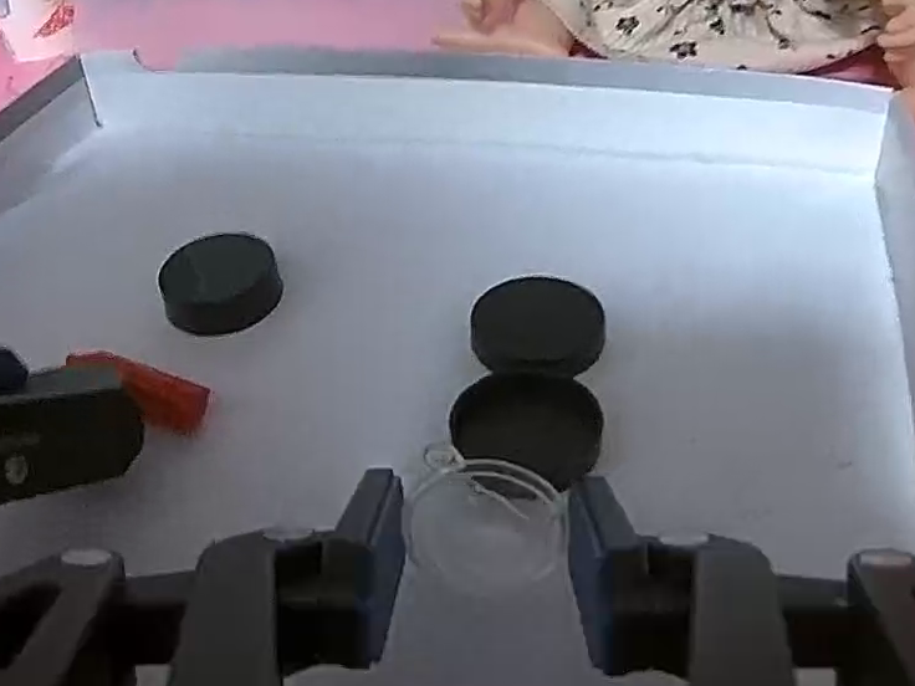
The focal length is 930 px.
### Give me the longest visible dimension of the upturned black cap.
It's about 35 millimeters long.

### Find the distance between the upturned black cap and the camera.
Close to 200 millimeters.

